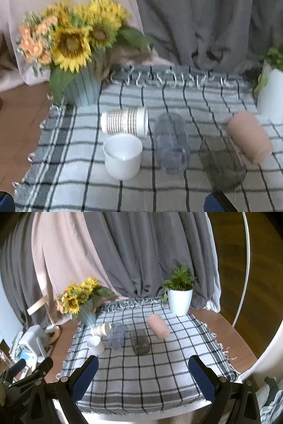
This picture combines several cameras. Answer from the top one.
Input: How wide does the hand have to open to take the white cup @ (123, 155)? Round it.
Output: Approximately 6 centimeters
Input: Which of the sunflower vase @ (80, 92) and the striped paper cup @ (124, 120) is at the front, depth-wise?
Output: The striped paper cup
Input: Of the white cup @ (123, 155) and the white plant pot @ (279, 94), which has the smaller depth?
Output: The white cup
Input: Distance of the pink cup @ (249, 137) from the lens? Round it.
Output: Approximately 42 centimeters
